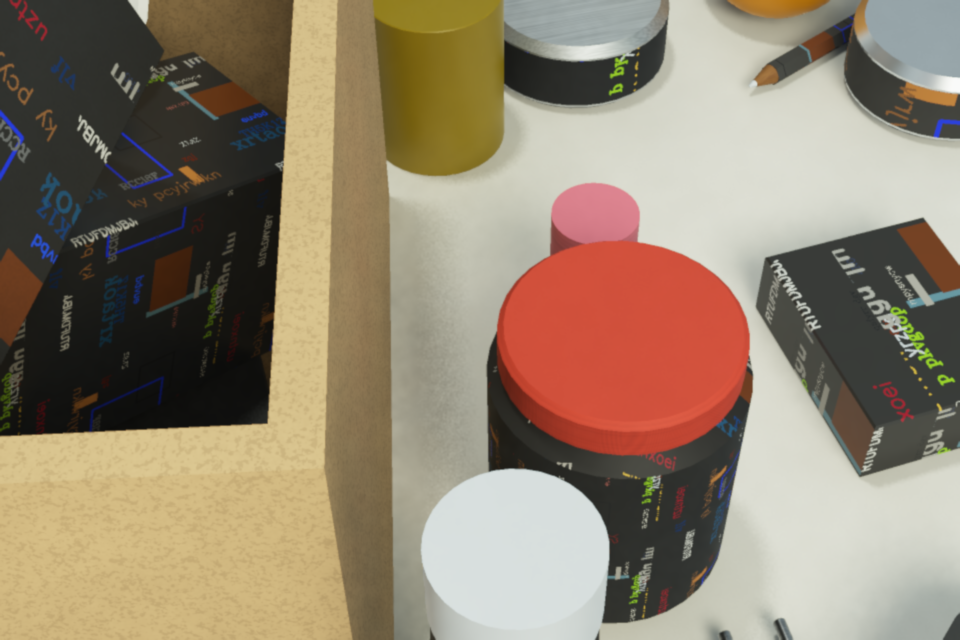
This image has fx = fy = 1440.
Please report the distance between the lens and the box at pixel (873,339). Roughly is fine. 0.52 m.
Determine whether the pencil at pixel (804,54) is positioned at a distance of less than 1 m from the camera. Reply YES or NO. YES.
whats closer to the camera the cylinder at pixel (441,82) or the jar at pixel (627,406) The jar.
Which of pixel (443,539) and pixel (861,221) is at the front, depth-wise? Pixel (443,539).
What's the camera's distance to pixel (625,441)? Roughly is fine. 0.40 m.
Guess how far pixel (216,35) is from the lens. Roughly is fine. 0.54 m.
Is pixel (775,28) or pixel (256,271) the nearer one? Pixel (256,271).
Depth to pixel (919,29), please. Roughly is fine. 0.63 m.
